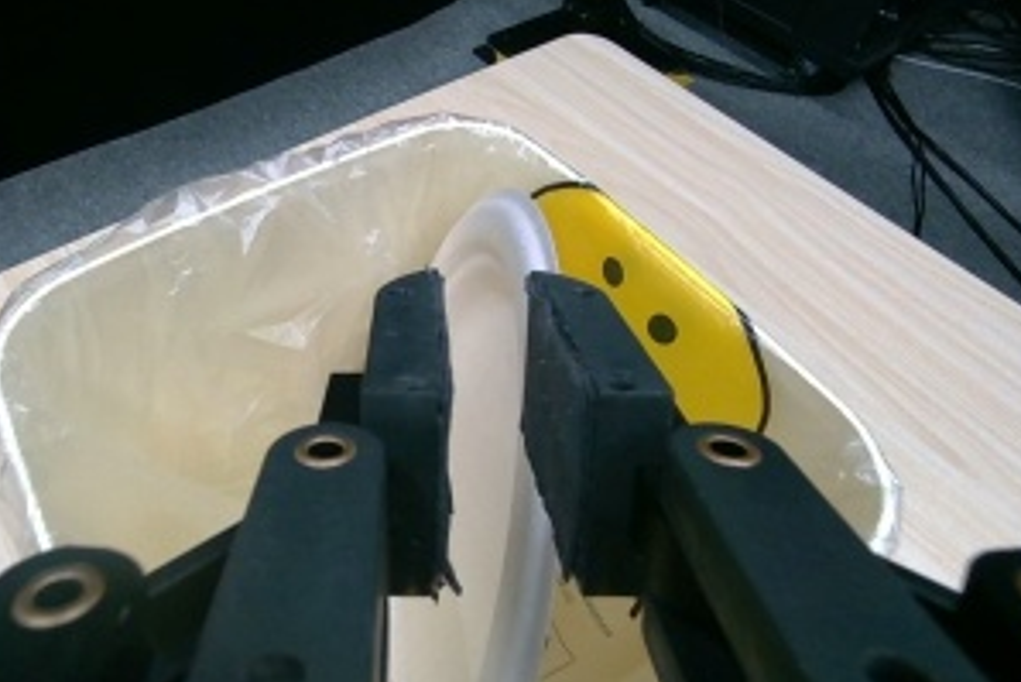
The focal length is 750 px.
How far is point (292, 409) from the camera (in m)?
0.256
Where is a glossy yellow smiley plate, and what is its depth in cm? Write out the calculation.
Pixel: (645, 299)
Edges: (562, 187), (762, 422)
Span in pixels = √((762 − 562)² + (422 − 187)²) = 309 px
Actual span ≈ 7.9 cm
Distance from the camera = focal length × actual span ÷ span in pixels = 750 × 7.9 ÷ 309 = 19.2 cm
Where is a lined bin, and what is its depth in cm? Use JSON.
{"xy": [210, 337], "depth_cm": 21.7}
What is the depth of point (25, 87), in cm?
102.6
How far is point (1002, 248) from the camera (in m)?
1.281
